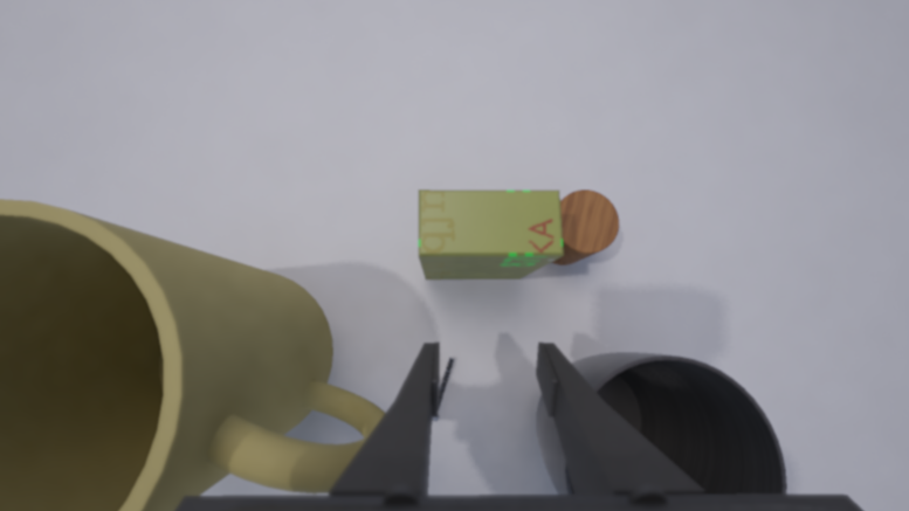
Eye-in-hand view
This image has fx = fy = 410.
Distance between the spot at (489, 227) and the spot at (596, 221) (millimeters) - 57 mm
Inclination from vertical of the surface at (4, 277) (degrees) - 0 deg
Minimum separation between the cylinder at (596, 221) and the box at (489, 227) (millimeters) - 8 mm
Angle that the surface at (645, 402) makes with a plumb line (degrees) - 15 deg
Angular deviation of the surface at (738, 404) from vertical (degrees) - 0 deg
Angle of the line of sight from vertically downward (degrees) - 10 deg
